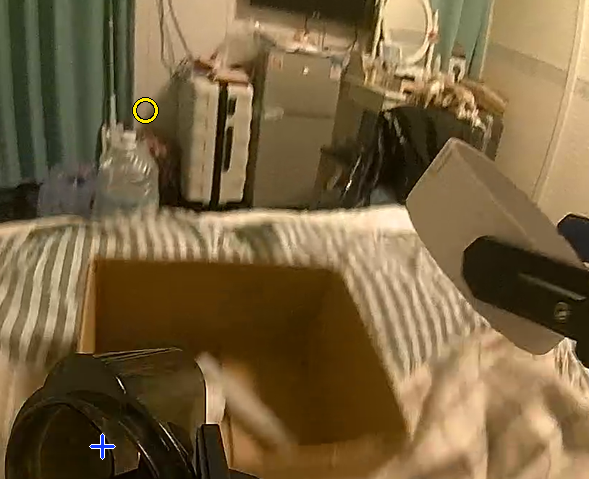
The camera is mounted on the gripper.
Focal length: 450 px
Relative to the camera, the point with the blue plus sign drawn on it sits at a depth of nine centimetres.
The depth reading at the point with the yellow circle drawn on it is two hundred seventeen centimetres.
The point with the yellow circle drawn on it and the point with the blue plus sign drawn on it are two hundred thirty-two centimetres apart.
